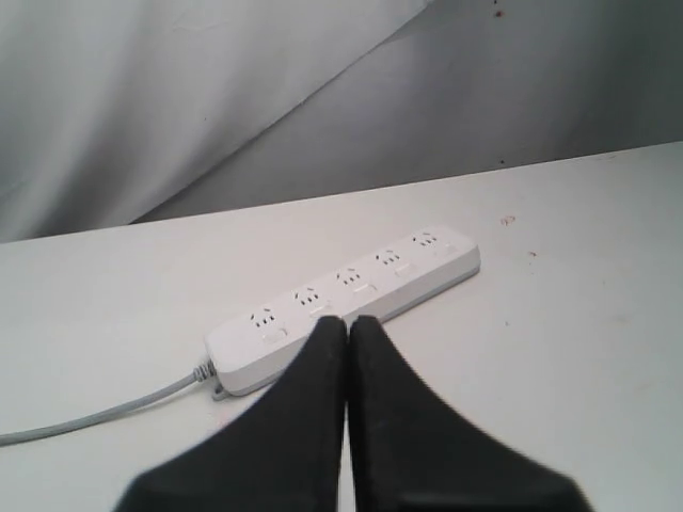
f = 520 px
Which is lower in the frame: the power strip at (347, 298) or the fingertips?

the fingertips

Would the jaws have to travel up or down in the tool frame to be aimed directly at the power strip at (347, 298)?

down

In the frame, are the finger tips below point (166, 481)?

no

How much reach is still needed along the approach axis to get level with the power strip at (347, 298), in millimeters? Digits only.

294

